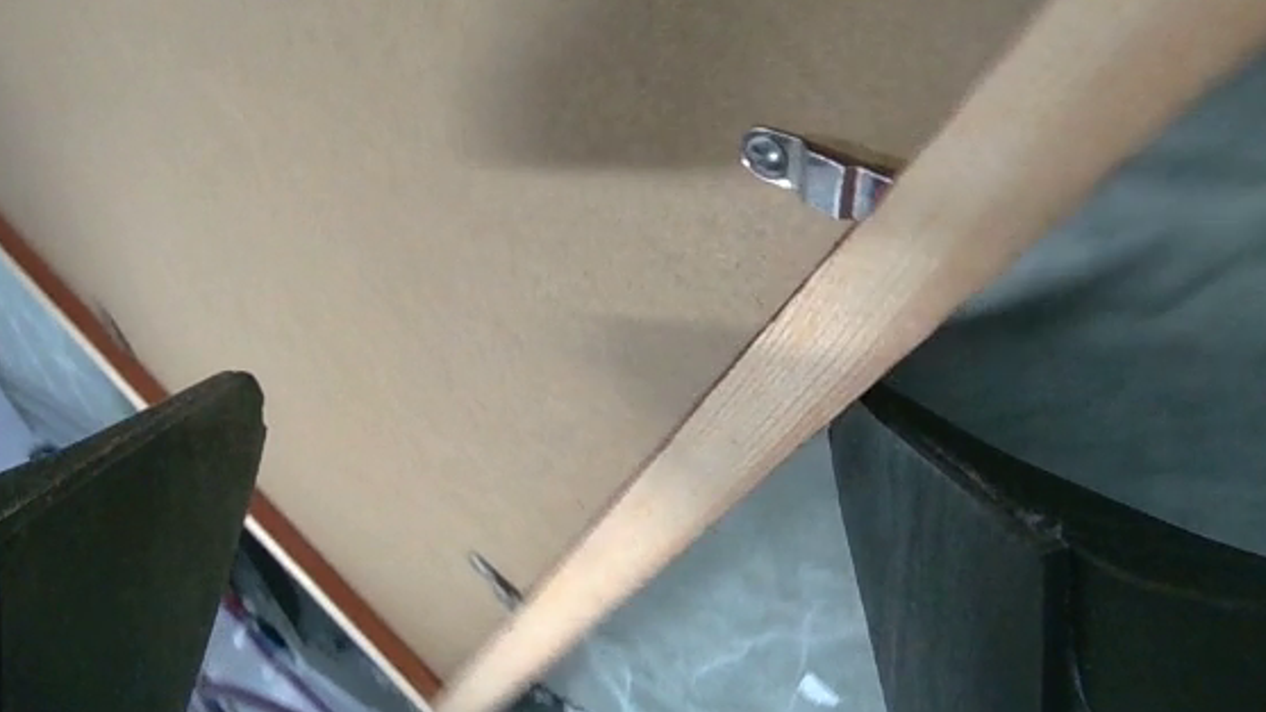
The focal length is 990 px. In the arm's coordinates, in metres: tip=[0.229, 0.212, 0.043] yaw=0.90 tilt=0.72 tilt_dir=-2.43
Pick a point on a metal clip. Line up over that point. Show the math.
Metal clip: at (844, 183)
Where the gripper would land: (645, 309)
Gap right in the image ≈ 0.028 m
Gap up in the image ≈ 0.039 m
Image right, in the arm's axes = (cos(yaw), sin(yaw)) = (cos(0.90), sin(0.90)) = (0.622, 0.783)
Image up, in the arm's axes = (-sin(yaw), cos(yaw)) = (-0.783, 0.622)
Move = gap right × image right + gap up × image up = 0.028 × (0.622, 0.783) + 0.039 × (-0.783, 0.622) = (-0.013, 0.046) m
New position = tip + move = (0.229, 0.212) + (-0.013, 0.046) = (0.216, 0.258) m
Length of the move = √((-0.013)² + 0.046²) = 0.048 m
Lined up to begin with (within 0.02 m)? 0.048 ≥ 0.02, so no
